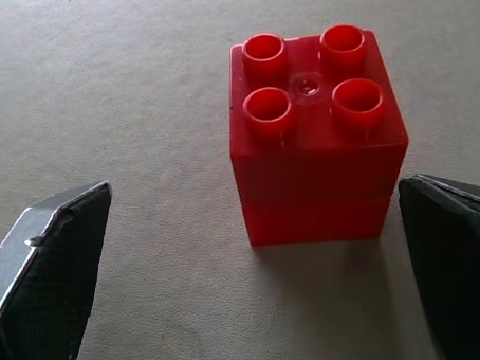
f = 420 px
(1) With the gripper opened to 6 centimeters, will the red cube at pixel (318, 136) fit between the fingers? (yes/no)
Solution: yes
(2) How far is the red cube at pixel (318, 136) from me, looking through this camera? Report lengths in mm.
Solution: Looks like 74 millimeters.
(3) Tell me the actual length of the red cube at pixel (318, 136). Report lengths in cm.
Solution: I make the red cube at pixel (318, 136) about 5 centimeters.
